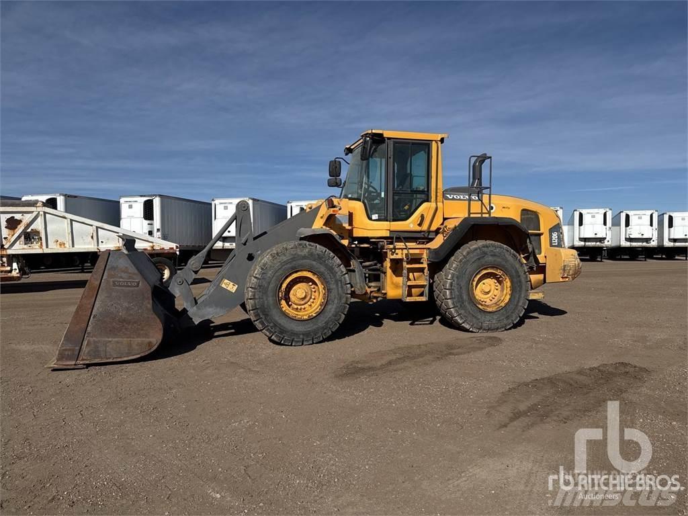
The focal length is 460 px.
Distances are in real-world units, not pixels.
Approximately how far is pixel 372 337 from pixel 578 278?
12.8 meters

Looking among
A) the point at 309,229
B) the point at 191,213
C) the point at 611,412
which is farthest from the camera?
the point at 191,213

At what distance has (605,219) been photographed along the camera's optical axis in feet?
93.9

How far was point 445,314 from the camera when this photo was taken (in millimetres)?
6773

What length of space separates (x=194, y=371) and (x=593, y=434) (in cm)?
384

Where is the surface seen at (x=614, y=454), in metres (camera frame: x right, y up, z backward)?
(1.85, -1.35, -3.16)

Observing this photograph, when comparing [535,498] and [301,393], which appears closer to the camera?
[535,498]

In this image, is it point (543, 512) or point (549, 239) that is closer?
point (543, 512)

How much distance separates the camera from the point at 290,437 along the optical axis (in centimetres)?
344

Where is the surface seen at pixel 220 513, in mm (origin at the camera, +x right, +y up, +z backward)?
(-682, -1413, -2551)

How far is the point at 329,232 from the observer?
21.4ft

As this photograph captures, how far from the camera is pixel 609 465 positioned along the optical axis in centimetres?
304

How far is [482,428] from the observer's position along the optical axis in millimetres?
3572

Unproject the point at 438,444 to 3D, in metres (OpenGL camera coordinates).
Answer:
(0.68, -1.33, -3.30)

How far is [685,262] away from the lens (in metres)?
28.3

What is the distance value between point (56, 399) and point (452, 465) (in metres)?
3.52

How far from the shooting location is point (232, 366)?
5203 mm

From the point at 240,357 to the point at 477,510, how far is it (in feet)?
11.8

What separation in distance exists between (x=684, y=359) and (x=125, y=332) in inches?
252

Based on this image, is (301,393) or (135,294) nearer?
(301,393)

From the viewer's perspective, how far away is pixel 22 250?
39.4ft

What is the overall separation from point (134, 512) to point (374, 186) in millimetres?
5484

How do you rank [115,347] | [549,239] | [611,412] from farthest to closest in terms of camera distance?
[549,239], [115,347], [611,412]
